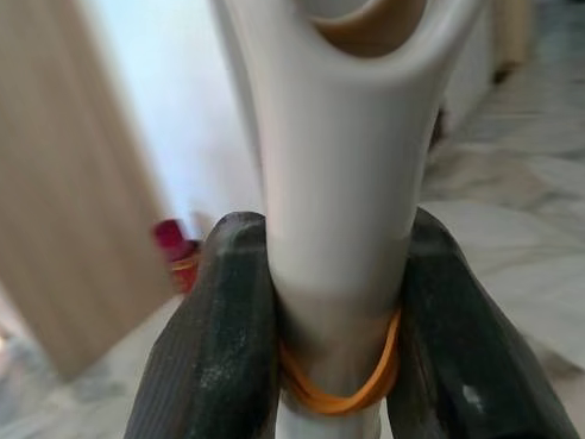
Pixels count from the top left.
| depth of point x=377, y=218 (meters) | 0.060 |
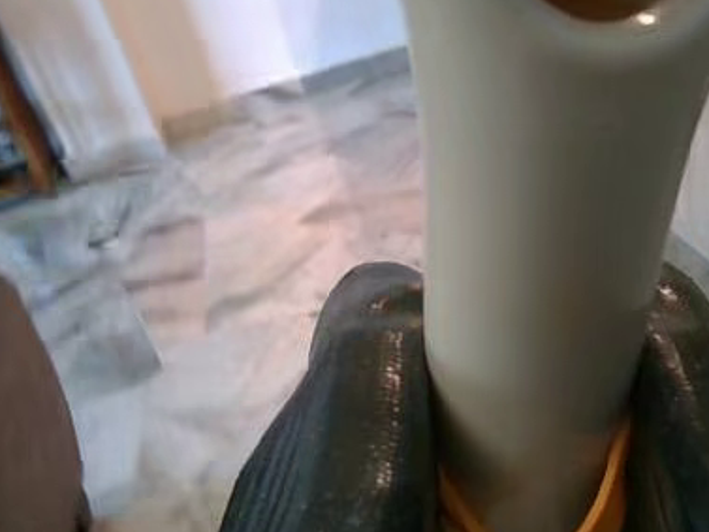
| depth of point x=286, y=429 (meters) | 0.068 |
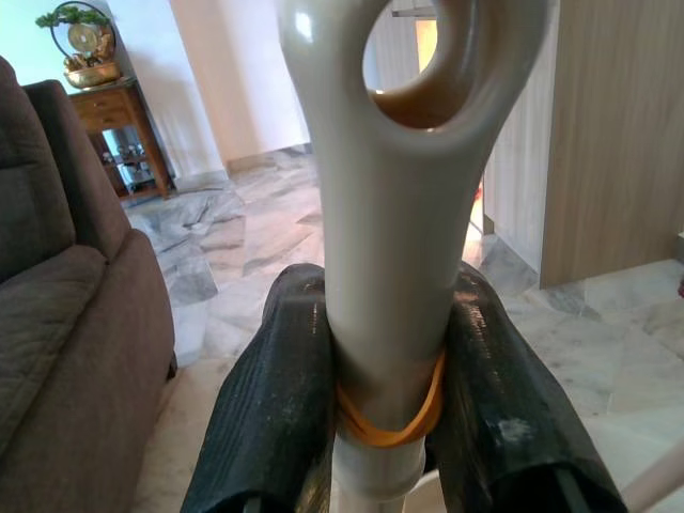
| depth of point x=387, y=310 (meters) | 0.062 |
